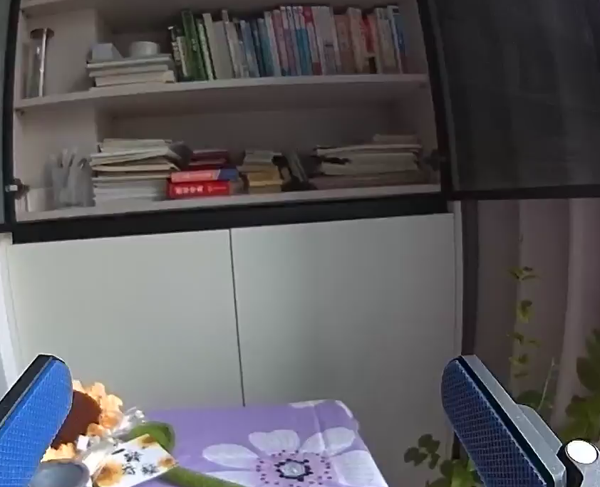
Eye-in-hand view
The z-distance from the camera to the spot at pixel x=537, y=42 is 64 centimeters.
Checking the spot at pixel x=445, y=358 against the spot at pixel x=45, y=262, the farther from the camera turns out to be the spot at pixel x=445, y=358.
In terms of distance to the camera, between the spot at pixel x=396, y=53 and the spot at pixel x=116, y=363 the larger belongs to the spot at pixel x=396, y=53.
